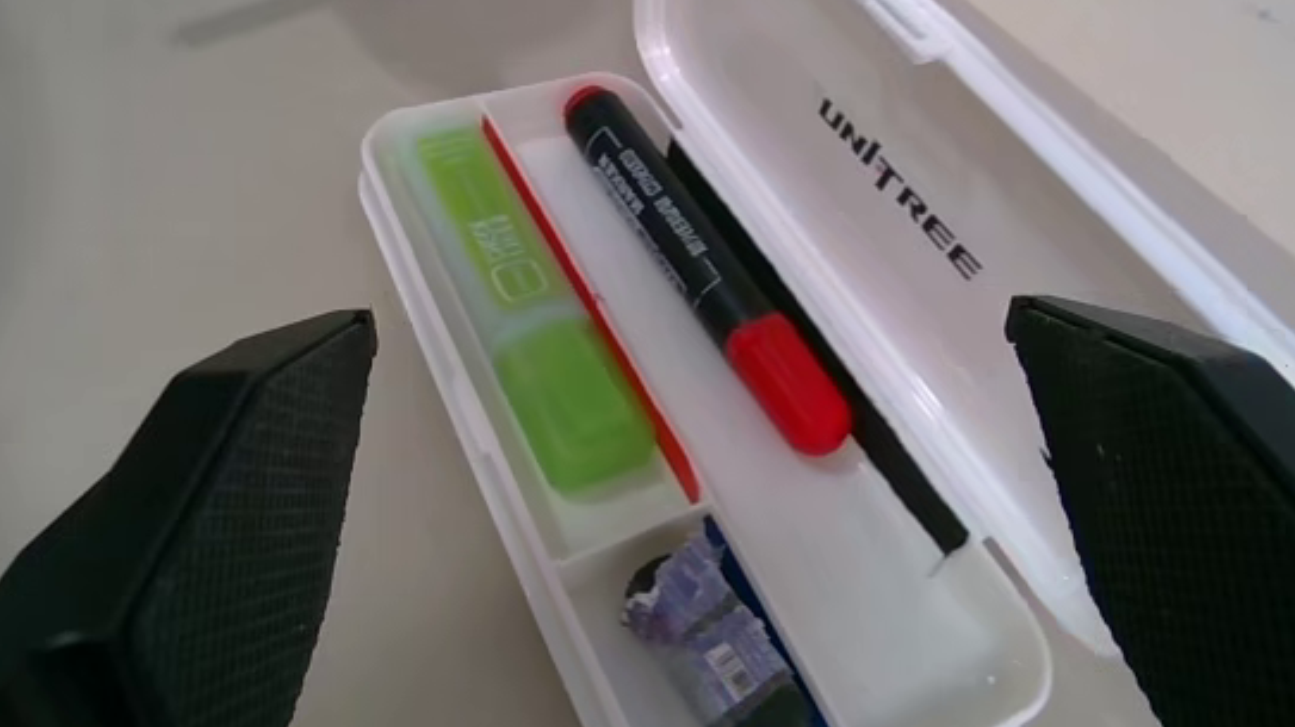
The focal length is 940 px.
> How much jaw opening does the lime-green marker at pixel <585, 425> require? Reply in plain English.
Just about 2.5 cm.
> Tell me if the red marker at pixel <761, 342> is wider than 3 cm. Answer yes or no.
no
